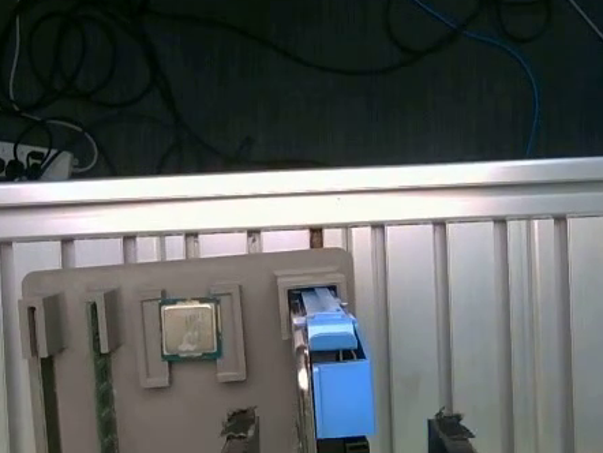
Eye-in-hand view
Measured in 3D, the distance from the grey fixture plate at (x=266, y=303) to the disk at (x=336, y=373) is 6.1 inches.
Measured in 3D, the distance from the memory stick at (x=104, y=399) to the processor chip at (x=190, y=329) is 2.6 inches.
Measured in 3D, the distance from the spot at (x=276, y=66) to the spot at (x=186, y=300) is 35.7 inches.
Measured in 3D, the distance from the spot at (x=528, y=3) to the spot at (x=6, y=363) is 47.7 inches.
